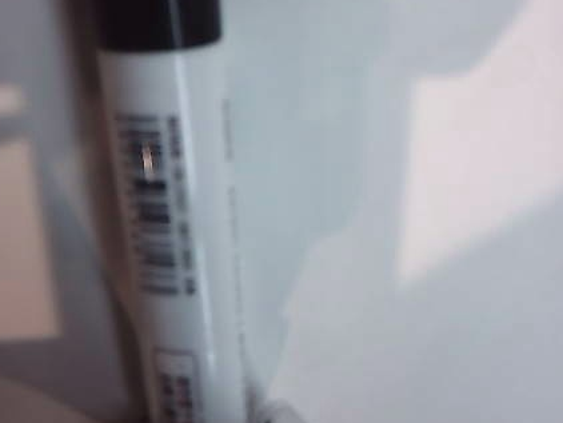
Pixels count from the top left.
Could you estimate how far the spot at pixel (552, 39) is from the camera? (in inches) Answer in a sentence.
From where the picture was taken, the spot at pixel (552, 39) is about 3.6 in away.
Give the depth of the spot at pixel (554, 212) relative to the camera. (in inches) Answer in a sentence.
Seen from the camera, the spot at pixel (554, 212) lies at a depth of 4.1 in.
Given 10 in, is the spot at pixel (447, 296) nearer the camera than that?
Yes.
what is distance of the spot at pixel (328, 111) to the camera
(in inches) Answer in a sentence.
In this image, the depth of the spot at pixel (328, 111) is roughly 3.6 in.
